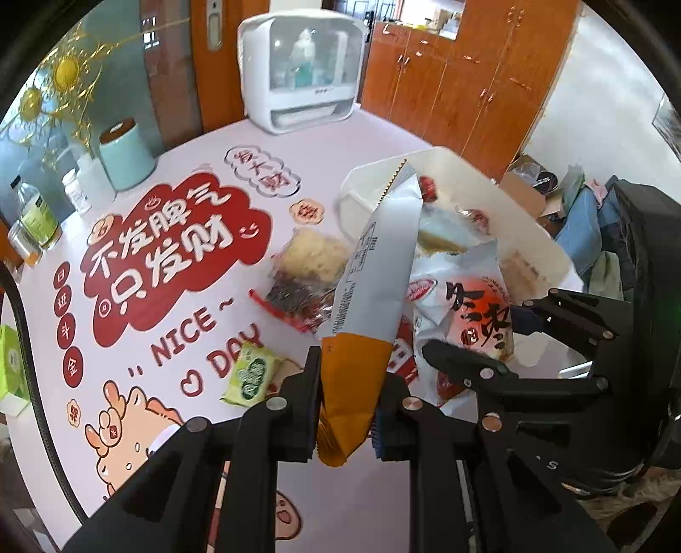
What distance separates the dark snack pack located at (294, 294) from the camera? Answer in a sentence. The dark snack pack located at (294, 294) lies at roughly 29.0 cm from the camera.
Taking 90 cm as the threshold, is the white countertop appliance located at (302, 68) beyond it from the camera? no
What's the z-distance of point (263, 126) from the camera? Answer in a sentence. From where the picture was taken, point (263, 126) is about 49.1 cm away.
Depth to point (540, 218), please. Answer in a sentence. The scene depth at point (540, 218) is 122.8 cm.
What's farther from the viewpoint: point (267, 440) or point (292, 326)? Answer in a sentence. As for point (267, 440) and point (292, 326), the farther away is point (292, 326).
